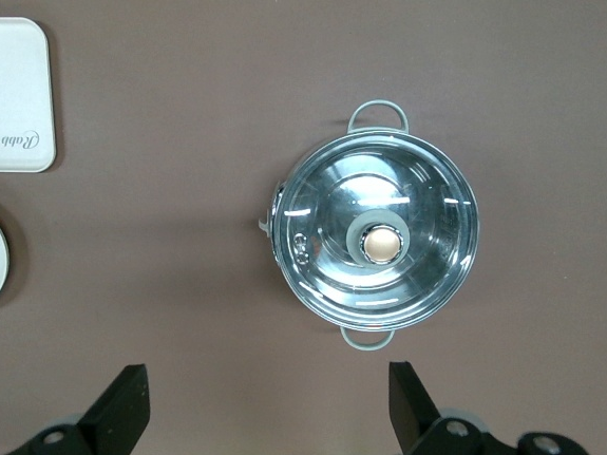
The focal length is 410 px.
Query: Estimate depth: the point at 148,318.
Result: 64.8 cm
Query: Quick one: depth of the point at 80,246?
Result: 63.2 cm
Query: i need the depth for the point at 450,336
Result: 63.9 cm
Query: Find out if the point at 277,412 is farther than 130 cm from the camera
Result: no
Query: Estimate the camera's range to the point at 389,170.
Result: 55.7 cm
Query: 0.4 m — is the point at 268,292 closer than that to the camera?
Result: no
